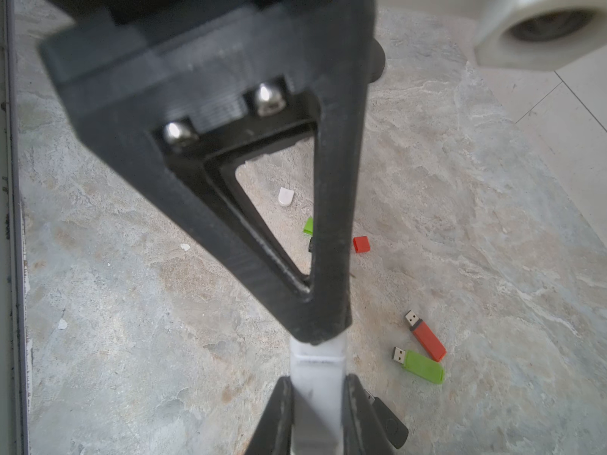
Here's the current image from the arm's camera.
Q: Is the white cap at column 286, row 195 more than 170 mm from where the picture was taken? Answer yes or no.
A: Yes.
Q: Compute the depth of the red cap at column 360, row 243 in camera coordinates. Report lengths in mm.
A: 299 mm.
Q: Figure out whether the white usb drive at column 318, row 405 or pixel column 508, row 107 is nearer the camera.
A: The white usb drive at column 318, row 405.
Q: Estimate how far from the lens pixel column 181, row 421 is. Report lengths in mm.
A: 208 mm.
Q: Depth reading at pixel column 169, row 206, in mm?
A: 64 mm.
